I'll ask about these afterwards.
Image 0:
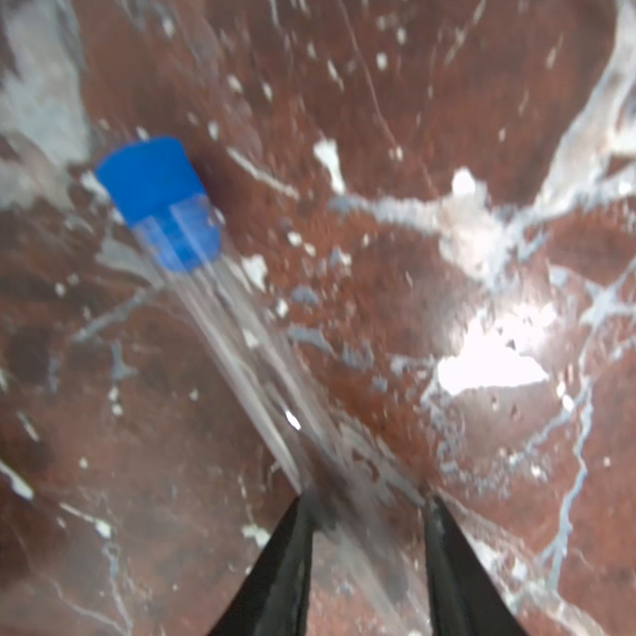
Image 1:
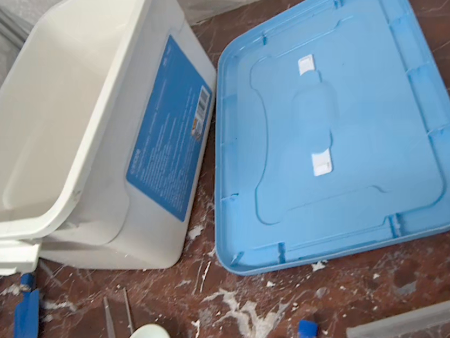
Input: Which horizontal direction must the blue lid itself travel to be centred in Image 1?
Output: left
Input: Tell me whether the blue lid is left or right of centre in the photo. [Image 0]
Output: left
